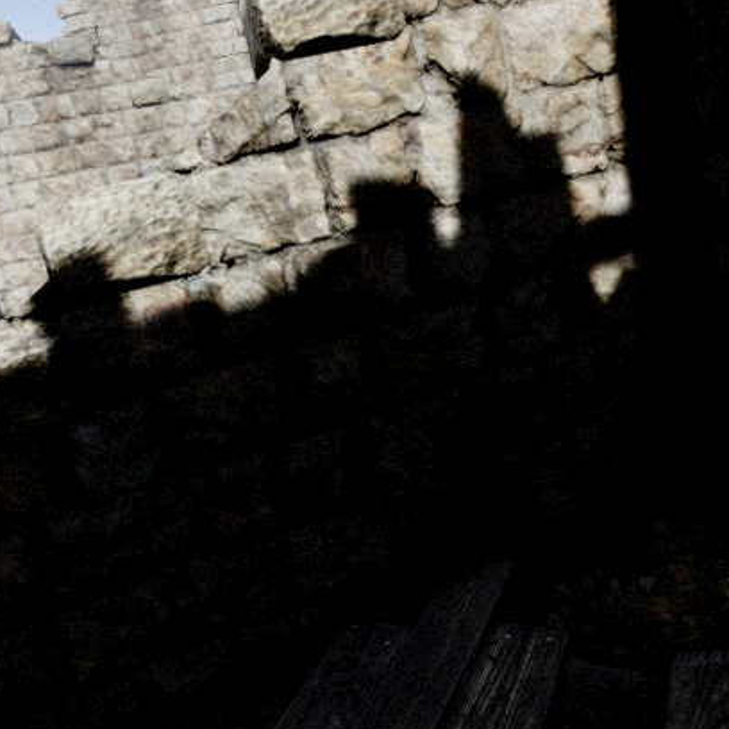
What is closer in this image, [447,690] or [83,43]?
[447,690]

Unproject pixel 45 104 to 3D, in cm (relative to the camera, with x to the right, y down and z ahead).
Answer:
(-591, -484, 1014)

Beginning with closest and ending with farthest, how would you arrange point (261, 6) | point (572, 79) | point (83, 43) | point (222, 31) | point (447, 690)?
point (261, 6) < point (447, 690) < point (572, 79) < point (83, 43) < point (222, 31)

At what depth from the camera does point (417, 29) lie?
2676mm

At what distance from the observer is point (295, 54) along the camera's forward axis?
2.55 meters

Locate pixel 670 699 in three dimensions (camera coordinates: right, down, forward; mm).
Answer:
(1178, 1272, 2343)

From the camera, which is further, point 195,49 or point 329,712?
point 195,49

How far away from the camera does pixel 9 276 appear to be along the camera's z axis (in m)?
10.7

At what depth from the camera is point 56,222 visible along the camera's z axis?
2463 millimetres

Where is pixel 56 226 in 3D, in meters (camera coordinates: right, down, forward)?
(-1.36, -0.62, 2.47)

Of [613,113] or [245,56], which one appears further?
[245,56]

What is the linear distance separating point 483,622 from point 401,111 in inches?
102

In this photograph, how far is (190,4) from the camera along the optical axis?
14215 millimetres

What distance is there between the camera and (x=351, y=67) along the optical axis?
2.64 m

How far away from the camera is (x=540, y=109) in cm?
293

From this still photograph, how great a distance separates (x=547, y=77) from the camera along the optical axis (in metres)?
2.90

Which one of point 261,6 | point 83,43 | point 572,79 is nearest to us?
point 261,6

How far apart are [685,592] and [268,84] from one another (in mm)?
3296

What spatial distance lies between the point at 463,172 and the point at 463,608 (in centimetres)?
228

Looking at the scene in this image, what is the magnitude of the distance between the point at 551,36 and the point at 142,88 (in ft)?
32.3

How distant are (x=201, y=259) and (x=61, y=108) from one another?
9.96m

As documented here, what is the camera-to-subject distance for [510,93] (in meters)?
2.87

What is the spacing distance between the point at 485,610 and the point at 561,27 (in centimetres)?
306
